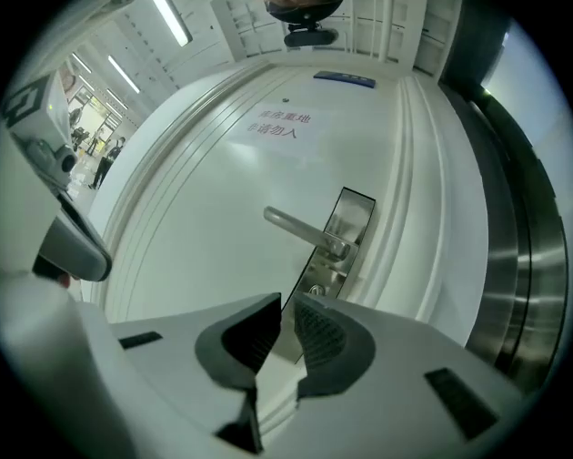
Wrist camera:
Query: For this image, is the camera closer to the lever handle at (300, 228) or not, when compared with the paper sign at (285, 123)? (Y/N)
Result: Y.
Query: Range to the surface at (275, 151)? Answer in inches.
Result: 12.2 in from the camera.
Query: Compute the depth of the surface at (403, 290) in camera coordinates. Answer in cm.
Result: Approximately 15.5 cm.
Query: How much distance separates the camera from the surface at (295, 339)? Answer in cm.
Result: About 19.9 cm from the camera.
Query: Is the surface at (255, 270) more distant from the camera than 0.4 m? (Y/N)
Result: N.
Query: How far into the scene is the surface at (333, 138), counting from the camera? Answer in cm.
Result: The surface at (333, 138) sits about 29.3 cm away.
